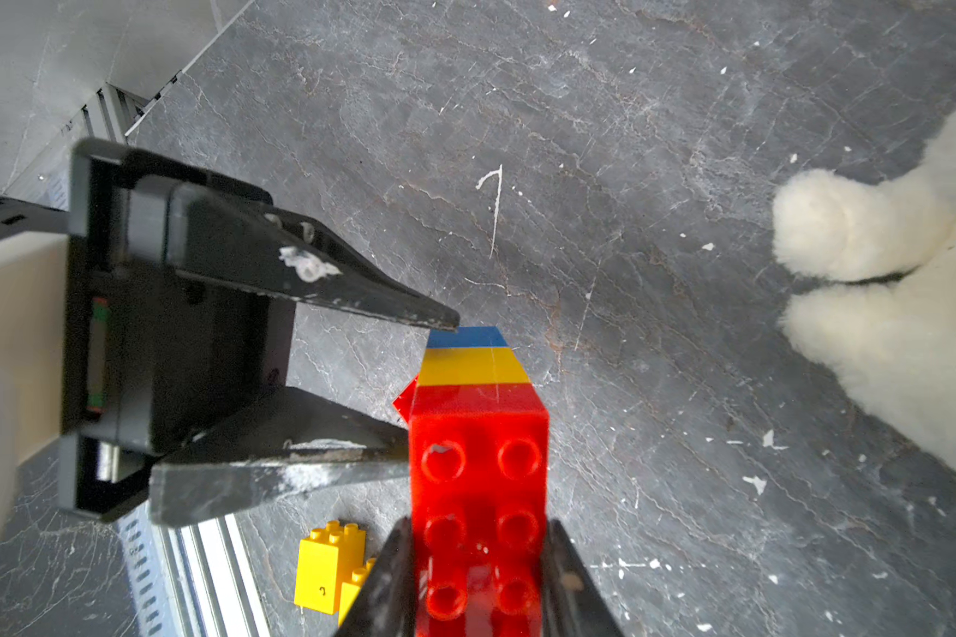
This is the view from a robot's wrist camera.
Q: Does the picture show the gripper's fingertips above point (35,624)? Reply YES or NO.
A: YES
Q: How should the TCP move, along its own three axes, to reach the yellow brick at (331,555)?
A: left by 104 mm; down by 148 mm; forward by 92 mm
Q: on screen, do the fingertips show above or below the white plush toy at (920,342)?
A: below
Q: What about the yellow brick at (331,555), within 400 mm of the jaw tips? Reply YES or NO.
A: YES
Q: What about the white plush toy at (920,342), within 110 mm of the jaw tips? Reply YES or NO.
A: NO
